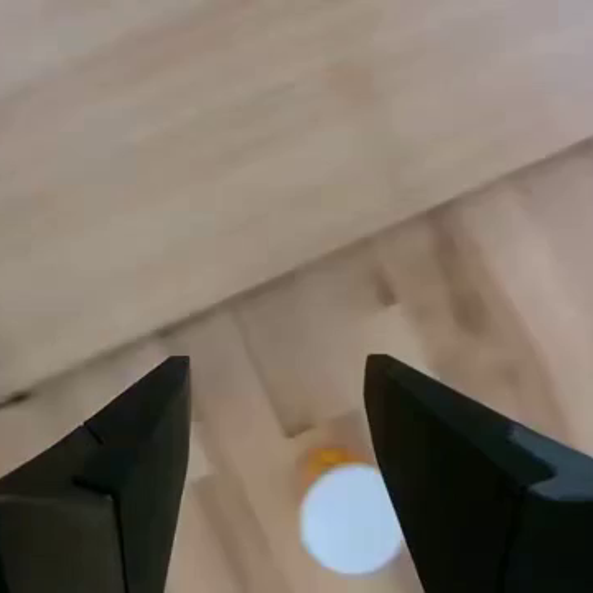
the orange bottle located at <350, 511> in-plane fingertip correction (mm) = 36 to the right, 110 down
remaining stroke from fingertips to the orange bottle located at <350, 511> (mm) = 83
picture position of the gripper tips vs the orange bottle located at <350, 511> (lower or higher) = higher
